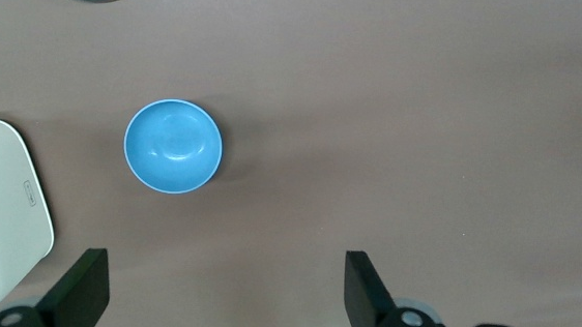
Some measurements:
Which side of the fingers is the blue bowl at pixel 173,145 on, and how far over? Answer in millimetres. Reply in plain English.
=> Measured sideways from the fingers, the position of the blue bowl at pixel 173,145 is 111 millimetres to the left.
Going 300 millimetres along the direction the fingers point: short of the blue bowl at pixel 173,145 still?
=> Yes.
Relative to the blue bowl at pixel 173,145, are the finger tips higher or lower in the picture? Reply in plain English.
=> The finger tips are lower in the picture.
